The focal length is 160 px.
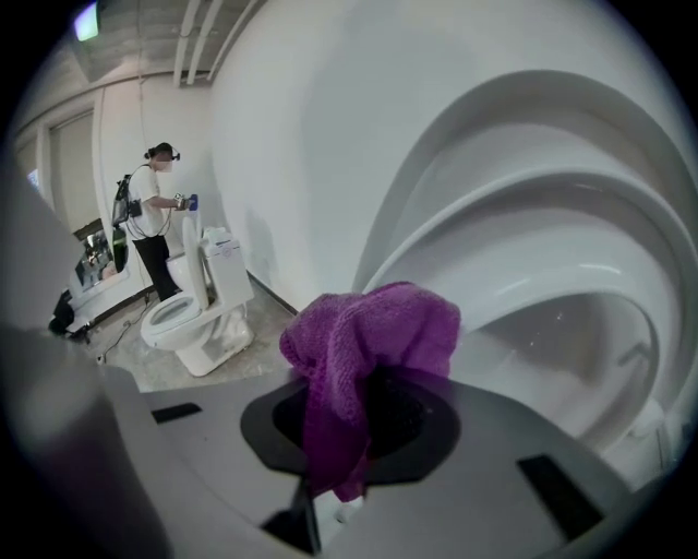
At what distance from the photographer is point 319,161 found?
0.559m

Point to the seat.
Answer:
[524, 246]

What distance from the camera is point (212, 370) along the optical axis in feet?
2.601

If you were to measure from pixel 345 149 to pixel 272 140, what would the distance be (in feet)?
1.780

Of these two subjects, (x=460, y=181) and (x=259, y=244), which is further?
(x=259, y=244)

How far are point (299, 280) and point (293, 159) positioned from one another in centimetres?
66.2

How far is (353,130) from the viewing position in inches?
16.72

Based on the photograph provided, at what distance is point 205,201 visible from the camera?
66.99 inches

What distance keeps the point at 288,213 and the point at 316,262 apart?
0.313 meters

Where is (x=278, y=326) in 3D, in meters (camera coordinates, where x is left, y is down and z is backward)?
(0.563, 0.363, -1.189)

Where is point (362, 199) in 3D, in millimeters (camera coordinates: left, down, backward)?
(-36, -266, -516)

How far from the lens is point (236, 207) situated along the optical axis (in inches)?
52.47

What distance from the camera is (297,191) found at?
0.706 metres

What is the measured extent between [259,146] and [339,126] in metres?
0.682

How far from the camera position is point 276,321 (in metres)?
1.237

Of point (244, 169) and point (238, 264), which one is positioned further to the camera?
point (244, 169)

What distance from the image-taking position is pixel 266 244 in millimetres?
1137

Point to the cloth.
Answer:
(372, 337)

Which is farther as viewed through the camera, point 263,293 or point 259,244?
point 263,293
